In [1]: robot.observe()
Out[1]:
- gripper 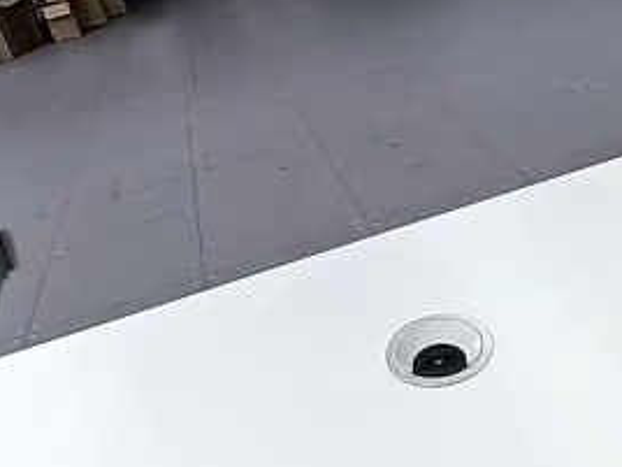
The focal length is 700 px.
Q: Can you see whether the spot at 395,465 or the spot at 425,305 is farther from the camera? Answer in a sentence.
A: My answer is the spot at 425,305.
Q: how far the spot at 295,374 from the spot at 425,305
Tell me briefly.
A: 97 millimetres
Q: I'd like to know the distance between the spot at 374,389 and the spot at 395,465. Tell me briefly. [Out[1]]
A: Roughly 63 millimetres in a straight line.
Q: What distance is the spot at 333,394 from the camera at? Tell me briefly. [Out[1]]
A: 416 millimetres.
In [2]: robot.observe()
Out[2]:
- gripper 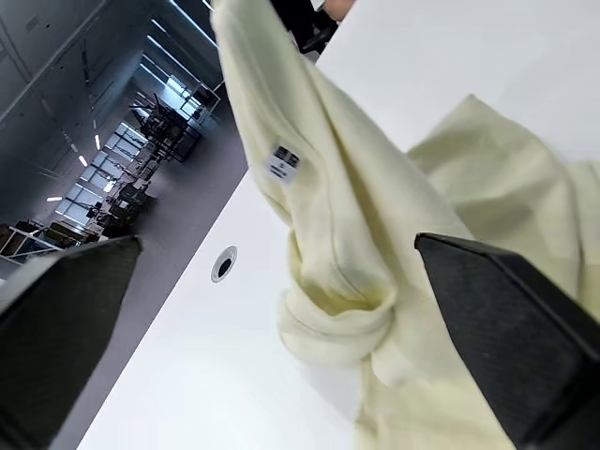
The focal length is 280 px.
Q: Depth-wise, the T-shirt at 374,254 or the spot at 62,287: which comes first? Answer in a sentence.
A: Pretty sure it's the spot at 62,287.
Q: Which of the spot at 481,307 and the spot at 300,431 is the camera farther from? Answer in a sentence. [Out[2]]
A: It's the spot at 300,431.
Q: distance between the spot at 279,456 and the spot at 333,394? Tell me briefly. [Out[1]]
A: Around 51 millimetres, point to point.
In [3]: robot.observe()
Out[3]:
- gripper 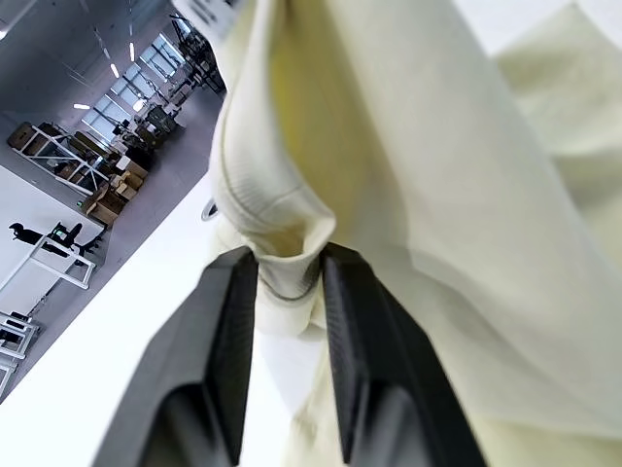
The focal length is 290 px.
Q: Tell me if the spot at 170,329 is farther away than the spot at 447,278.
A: nope
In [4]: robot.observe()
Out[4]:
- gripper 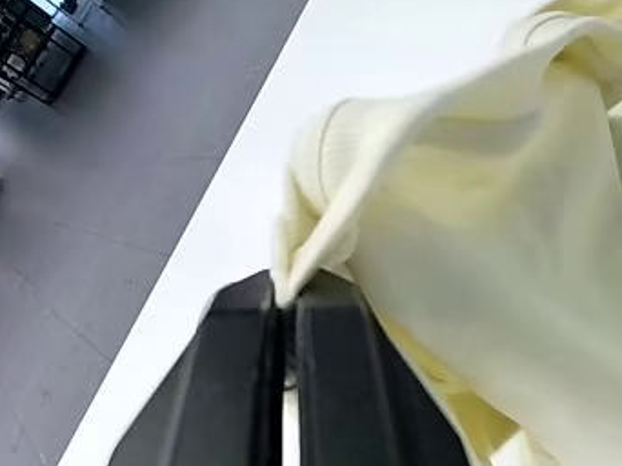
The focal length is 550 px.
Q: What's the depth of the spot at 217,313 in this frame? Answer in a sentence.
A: It's 75 millimetres away.
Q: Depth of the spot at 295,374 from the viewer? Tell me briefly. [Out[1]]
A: Depth: 441 millimetres.
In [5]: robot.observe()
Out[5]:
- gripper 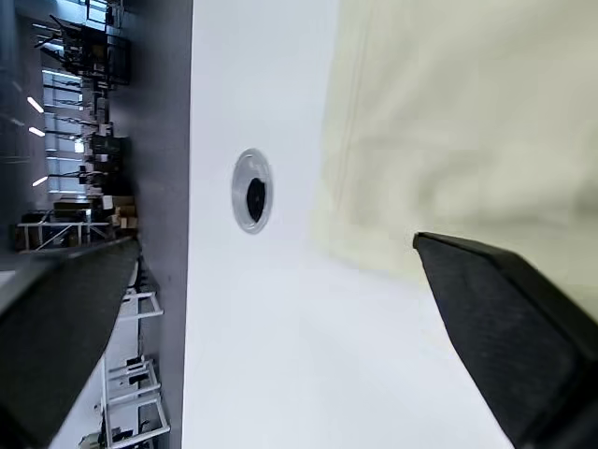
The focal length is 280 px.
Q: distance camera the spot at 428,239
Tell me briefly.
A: Roughly 92 millimetres from the viewpoint.
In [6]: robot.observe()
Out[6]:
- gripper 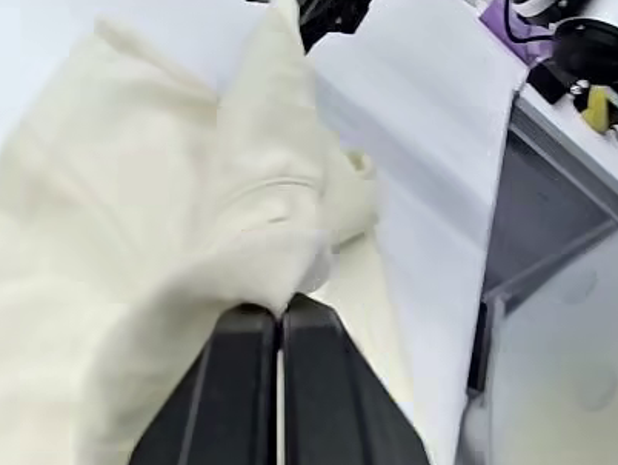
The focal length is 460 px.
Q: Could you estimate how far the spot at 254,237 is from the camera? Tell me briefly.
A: Depth: 97 millimetres.
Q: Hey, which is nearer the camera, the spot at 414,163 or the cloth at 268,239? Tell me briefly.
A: Going with the cloth at 268,239.
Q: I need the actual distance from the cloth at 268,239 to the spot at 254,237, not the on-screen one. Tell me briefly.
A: Around 4 millimetres, point to point.
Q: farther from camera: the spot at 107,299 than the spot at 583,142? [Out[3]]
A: yep
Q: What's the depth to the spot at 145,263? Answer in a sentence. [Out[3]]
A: The depth is 483 millimetres.
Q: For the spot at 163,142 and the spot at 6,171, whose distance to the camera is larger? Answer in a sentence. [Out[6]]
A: The spot at 163,142 is further.
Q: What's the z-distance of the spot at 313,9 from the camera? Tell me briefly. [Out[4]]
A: Maybe 795 millimetres.
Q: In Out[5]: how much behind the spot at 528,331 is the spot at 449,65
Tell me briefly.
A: Just about 46 millimetres.
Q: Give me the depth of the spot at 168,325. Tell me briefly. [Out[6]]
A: Somewhere near 93 millimetres.
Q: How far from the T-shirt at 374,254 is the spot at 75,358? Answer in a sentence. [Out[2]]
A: I get 109 millimetres.
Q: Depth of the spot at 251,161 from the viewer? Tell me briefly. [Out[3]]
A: About 73 millimetres.
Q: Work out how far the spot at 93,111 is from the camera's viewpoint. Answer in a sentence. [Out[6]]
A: That's 277 millimetres.
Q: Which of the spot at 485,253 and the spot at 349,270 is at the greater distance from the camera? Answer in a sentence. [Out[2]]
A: The farther one is the spot at 349,270.
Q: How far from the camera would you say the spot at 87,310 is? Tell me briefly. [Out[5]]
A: 70 millimetres, roughly.
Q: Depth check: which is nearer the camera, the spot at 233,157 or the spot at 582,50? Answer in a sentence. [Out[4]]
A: The closer one is the spot at 582,50.
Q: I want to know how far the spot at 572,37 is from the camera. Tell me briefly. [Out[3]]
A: 180 millimetres.
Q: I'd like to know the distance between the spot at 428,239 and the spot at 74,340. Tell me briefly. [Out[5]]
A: Approximately 101 millimetres.
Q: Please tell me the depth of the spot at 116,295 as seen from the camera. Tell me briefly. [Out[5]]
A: 83 millimetres or so.
